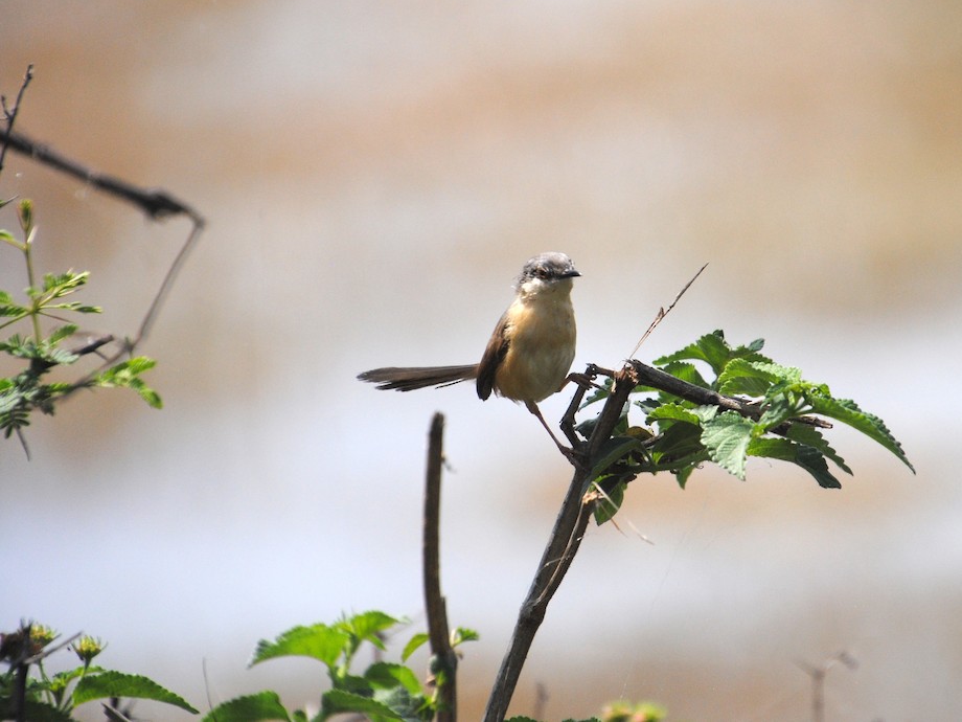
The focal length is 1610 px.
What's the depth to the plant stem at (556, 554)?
around 63.2 centimetres
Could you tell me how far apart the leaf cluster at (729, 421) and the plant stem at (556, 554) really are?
around 8.6 centimetres
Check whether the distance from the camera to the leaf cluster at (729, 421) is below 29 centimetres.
no
